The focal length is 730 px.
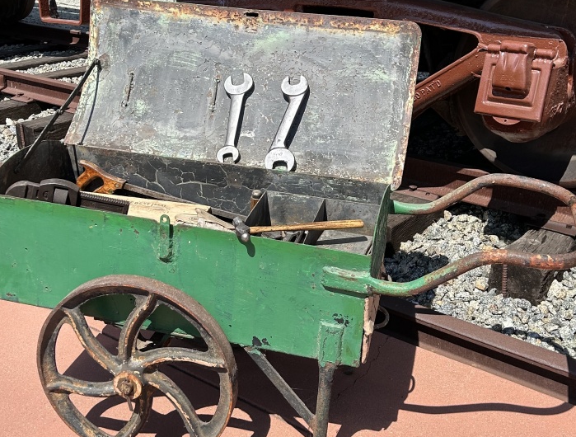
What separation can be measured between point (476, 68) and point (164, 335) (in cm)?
243

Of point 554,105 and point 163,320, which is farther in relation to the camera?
point 554,105

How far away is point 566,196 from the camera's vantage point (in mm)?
3012

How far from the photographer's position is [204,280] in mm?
2801

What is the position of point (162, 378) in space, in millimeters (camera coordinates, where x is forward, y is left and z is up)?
(2833, 488, -621)

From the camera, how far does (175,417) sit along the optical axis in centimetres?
326

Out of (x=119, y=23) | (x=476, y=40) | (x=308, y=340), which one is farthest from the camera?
(x=476, y=40)

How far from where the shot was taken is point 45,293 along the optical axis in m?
2.99

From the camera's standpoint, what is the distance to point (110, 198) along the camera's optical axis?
338 centimetres

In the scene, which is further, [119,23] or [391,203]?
[119,23]

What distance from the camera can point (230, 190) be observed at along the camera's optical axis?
376 cm

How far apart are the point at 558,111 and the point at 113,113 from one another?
251 cm

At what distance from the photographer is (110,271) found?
289 centimetres

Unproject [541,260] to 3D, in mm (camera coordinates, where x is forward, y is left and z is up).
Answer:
(2463, -859, -141)

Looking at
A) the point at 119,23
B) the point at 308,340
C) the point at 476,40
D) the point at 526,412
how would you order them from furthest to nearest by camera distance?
the point at 476,40
the point at 119,23
the point at 526,412
the point at 308,340

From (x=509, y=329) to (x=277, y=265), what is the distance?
171 cm

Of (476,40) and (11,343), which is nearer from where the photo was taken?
(11,343)

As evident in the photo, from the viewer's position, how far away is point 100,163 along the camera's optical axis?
3843mm

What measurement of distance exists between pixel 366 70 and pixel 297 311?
1.54 m

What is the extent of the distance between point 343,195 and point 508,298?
119cm

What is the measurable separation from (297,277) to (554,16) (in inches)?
116

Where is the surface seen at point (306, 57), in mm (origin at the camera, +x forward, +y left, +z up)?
(3861, -96, 851)

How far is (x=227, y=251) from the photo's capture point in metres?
2.74
